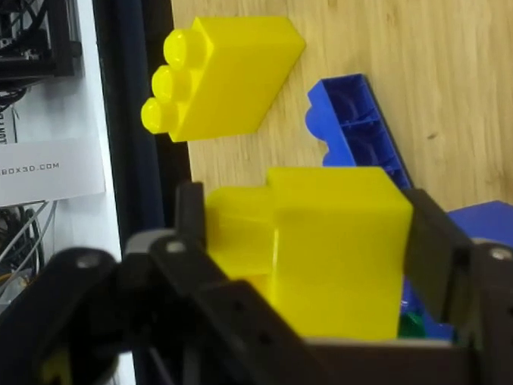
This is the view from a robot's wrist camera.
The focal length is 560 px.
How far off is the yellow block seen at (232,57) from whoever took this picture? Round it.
38 centimetres

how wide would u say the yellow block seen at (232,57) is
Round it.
10 centimetres

